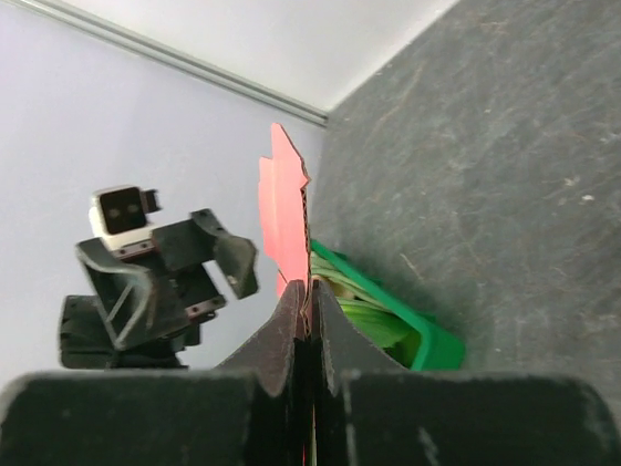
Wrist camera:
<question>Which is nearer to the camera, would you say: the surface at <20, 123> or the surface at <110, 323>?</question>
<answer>It's the surface at <110, 323>.</answer>
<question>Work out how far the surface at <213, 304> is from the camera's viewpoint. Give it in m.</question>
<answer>It's roughly 0.386 meters from the lens.</answer>
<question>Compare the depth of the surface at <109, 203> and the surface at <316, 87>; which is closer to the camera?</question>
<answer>That would be the surface at <109, 203>.</answer>
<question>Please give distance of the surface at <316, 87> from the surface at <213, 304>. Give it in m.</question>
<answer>Close to 0.676 meters.</answer>
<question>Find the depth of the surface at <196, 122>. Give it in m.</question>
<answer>About 0.915 meters from the camera.</answer>
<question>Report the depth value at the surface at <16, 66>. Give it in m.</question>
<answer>I'd estimate 0.790 meters.</answer>
